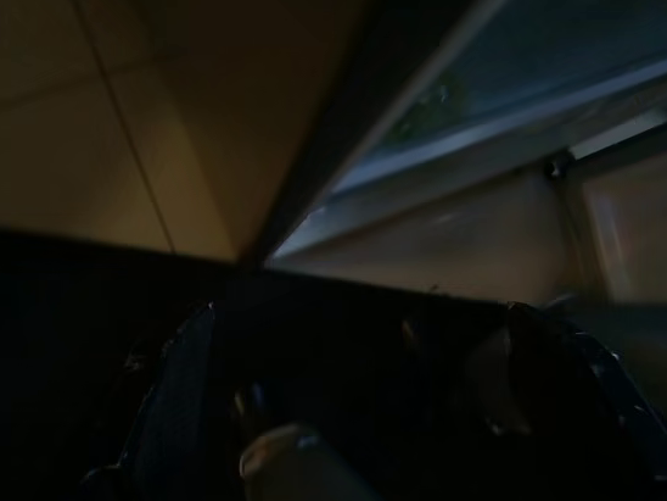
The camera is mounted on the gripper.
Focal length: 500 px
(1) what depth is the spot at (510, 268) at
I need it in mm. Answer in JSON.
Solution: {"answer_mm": 814}
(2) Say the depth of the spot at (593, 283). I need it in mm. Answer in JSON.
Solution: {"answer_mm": 814}
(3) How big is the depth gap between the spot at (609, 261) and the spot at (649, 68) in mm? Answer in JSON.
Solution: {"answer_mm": 271}
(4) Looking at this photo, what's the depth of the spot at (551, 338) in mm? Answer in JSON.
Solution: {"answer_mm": 89}
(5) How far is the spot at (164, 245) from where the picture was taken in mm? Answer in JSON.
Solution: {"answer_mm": 683}
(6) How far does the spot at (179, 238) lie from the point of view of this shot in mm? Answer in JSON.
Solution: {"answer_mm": 687}
